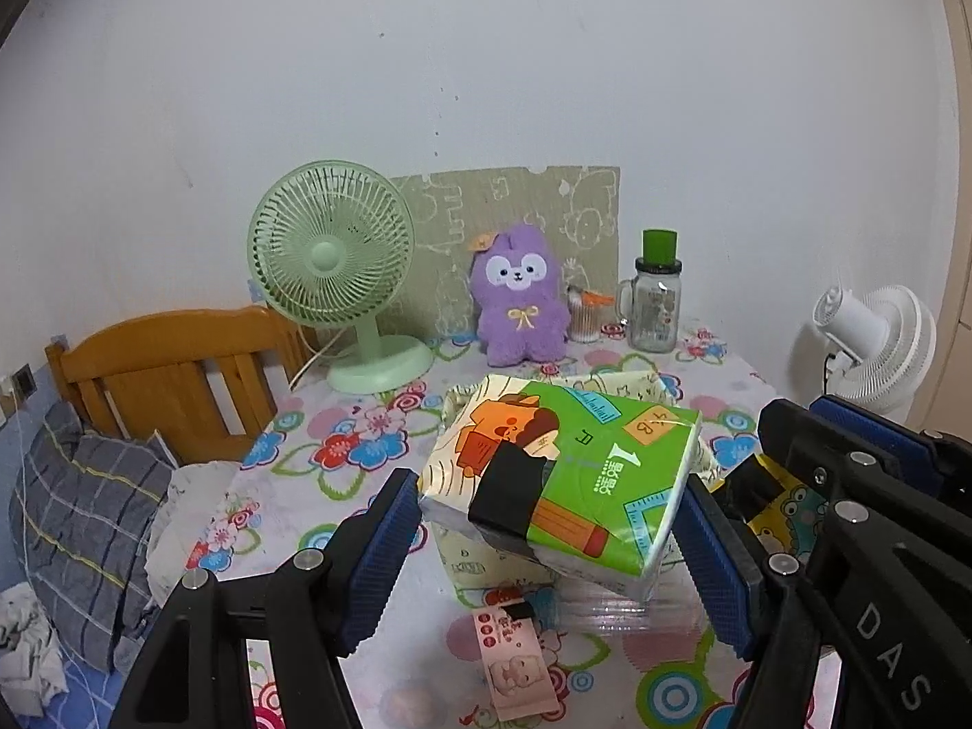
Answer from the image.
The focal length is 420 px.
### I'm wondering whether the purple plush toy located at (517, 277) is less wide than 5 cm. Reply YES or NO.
NO

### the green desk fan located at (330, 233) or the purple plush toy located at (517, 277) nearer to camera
The green desk fan is closer.

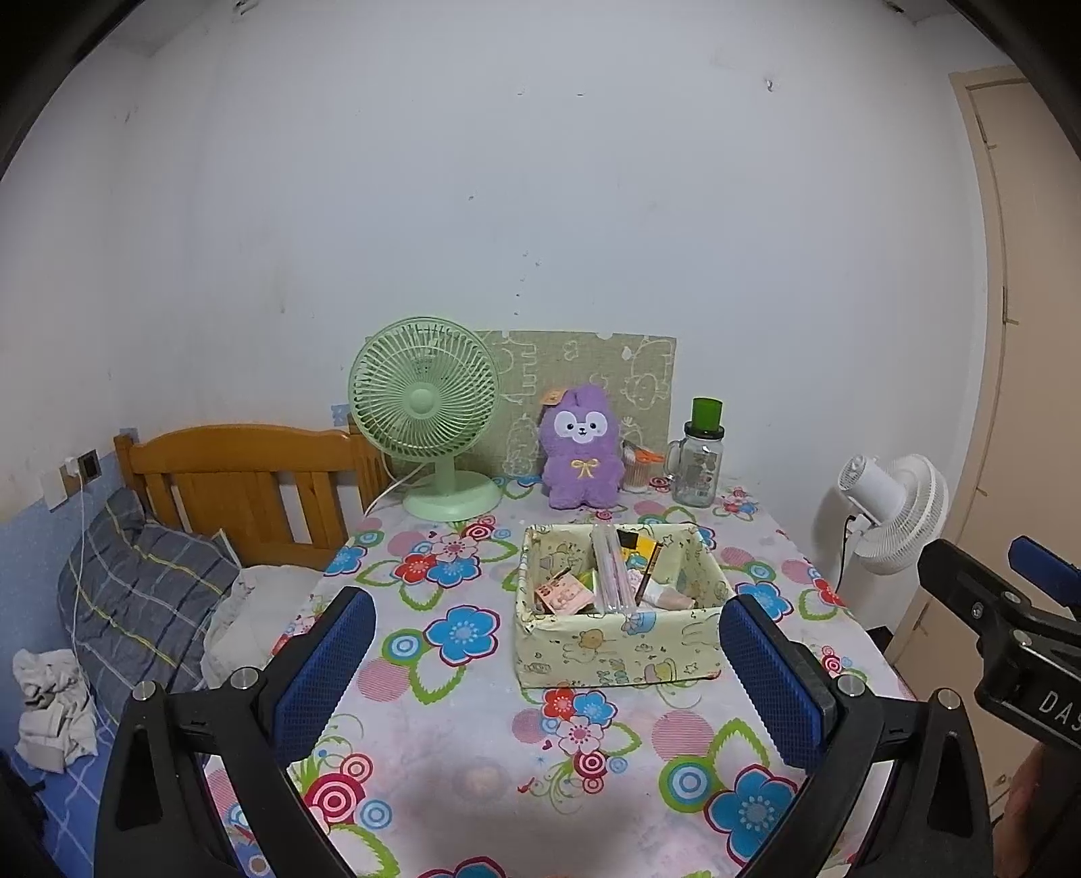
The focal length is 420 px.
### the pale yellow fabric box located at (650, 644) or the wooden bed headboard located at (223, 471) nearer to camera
The pale yellow fabric box is closer.

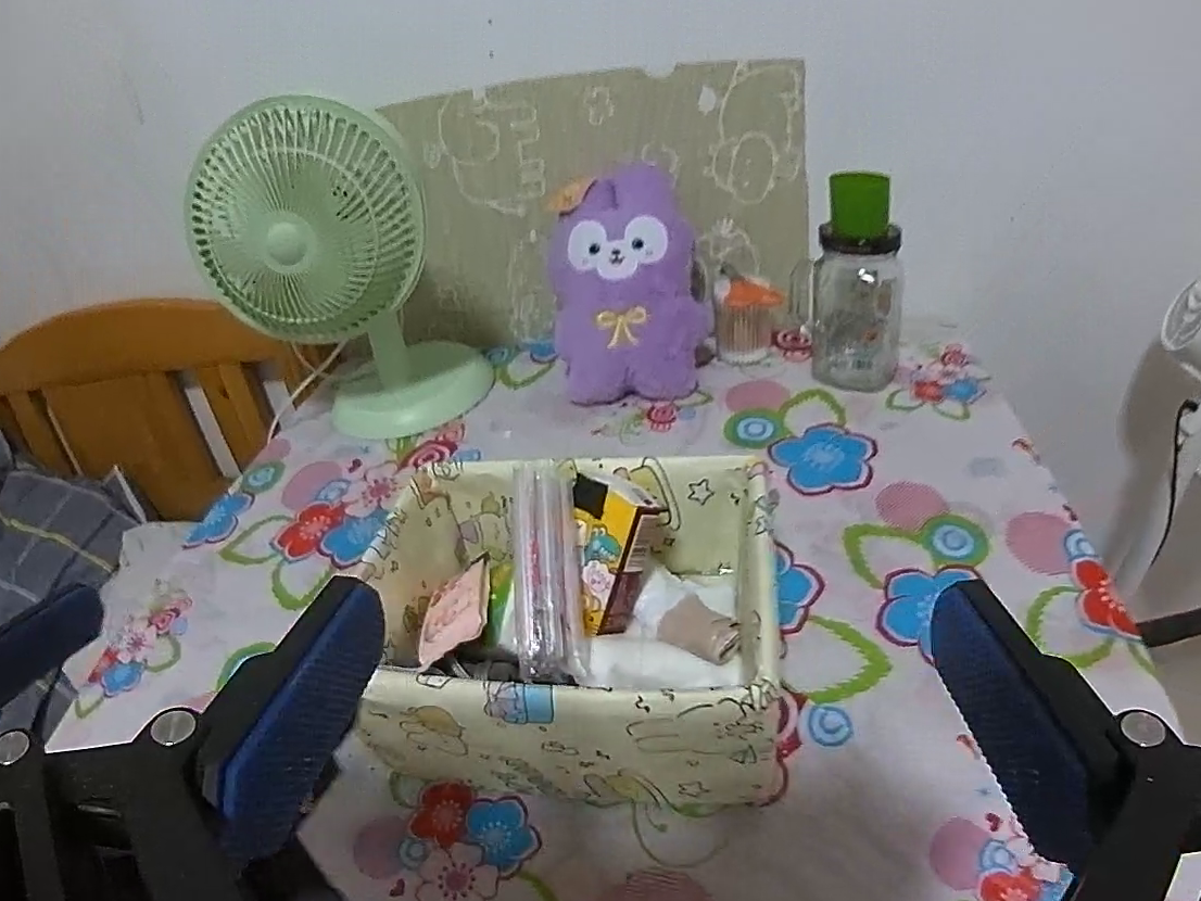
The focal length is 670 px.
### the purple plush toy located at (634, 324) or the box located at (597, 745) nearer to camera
The box is closer.

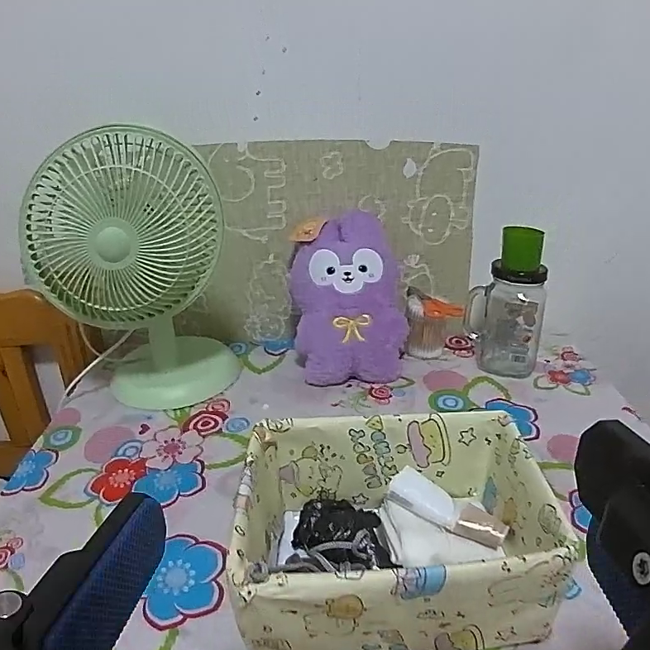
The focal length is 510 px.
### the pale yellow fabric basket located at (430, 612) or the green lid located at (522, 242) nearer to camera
The pale yellow fabric basket is closer.

